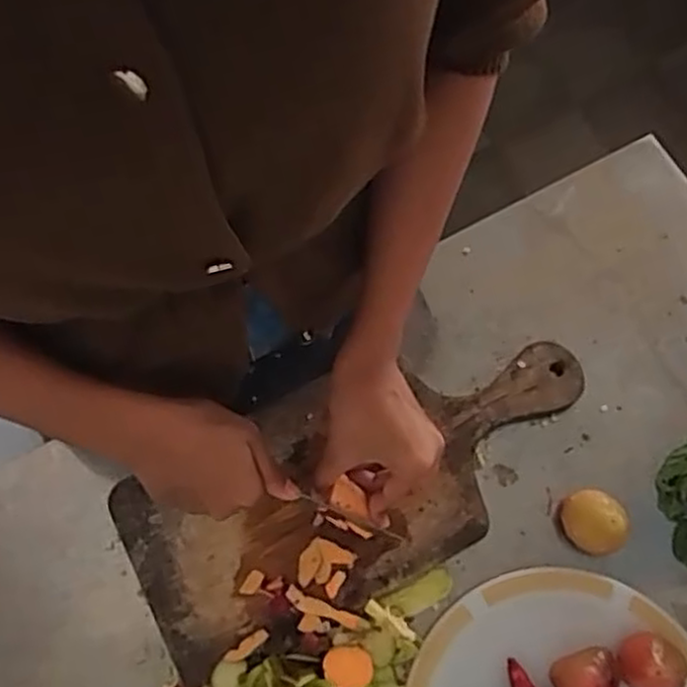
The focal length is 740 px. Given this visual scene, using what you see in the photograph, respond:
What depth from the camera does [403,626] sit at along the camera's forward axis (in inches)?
20.84

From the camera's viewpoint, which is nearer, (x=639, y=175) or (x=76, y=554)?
(x=76, y=554)

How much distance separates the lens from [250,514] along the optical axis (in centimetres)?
56.5

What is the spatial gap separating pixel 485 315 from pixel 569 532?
18.7 centimetres

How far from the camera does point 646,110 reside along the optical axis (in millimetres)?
1591

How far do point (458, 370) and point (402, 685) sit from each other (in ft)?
0.804

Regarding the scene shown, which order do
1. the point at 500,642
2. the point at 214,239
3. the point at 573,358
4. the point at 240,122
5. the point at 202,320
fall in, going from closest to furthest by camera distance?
1. the point at 240,122
2. the point at 214,239
3. the point at 202,320
4. the point at 500,642
5. the point at 573,358

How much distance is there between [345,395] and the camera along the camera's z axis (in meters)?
0.491

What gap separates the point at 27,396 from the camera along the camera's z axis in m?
0.411

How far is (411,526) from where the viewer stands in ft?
1.815

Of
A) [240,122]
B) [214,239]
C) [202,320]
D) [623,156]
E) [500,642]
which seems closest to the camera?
[240,122]

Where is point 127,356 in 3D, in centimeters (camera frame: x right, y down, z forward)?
(-12.4, 0.7, 42.6)

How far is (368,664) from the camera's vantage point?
1.705 feet

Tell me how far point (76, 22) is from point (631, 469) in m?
0.511

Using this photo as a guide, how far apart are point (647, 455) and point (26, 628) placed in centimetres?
49.3

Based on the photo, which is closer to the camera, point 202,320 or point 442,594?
point 202,320

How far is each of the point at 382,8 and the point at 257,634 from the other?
0.435m

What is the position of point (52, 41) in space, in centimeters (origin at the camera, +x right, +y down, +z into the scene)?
(-8.3, -8.6, 21.3)

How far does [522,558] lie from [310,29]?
1.464ft

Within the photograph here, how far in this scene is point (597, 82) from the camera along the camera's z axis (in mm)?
1639

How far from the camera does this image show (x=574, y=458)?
58.2cm

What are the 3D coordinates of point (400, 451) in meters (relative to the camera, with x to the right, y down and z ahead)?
(0.038, 0.071, 0.484)

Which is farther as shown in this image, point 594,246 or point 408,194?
point 594,246
